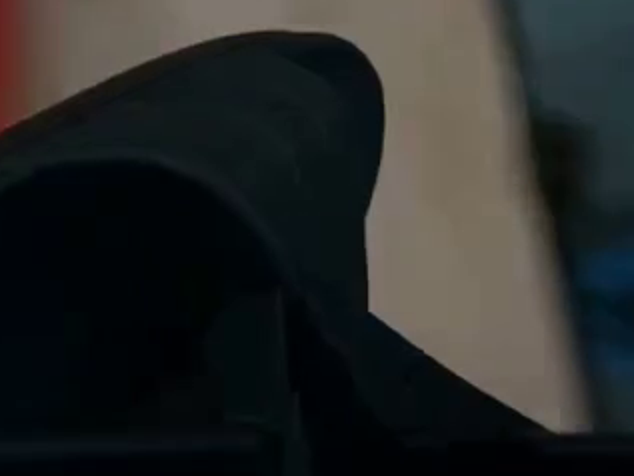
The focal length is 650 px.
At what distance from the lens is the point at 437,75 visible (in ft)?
2.02

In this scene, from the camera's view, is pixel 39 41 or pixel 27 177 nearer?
pixel 27 177

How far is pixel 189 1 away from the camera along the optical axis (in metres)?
0.56

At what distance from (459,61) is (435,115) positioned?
68 mm

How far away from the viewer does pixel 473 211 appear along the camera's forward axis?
23.07 inches

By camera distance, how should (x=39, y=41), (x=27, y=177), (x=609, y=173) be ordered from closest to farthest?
1. (x=27, y=177)
2. (x=39, y=41)
3. (x=609, y=173)

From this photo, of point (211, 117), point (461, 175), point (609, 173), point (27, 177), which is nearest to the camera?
point (27, 177)

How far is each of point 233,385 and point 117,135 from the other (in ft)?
0.24

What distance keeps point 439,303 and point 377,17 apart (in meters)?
0.27

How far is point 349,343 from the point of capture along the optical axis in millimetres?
80

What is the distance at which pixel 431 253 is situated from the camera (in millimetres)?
563

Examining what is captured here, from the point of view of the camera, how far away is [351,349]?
0.08m

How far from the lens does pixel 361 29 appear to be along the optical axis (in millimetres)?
607

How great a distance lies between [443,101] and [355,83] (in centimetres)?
44.7

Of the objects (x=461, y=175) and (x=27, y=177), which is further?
(x=461, y=175)

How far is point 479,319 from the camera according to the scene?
1.832ft

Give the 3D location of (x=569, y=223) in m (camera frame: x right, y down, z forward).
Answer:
(0.213, -0.014, 0.589)

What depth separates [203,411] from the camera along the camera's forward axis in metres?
0.06

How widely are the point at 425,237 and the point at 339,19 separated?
21.9cm

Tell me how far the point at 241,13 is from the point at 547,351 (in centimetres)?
39.3

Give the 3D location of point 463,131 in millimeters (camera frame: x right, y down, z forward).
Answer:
(130, -98, 607)

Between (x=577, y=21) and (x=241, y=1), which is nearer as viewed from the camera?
(x=241, y=1)

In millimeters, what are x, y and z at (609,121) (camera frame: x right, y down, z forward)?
(745, -306, 1767)
